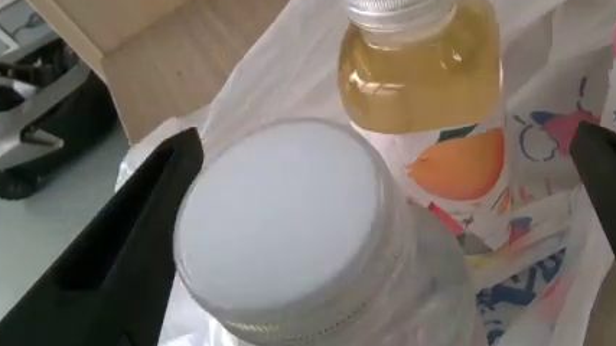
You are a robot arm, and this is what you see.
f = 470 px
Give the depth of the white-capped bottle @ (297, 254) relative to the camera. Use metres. I'd say 0.083 metres.
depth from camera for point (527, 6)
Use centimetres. I'd estimate 30.4 centimetres.
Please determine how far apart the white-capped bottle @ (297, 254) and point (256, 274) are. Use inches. Roughly 0.3 inches.
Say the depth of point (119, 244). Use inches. About 3.6 inches.
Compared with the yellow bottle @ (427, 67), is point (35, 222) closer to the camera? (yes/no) no
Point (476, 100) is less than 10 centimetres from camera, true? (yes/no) no
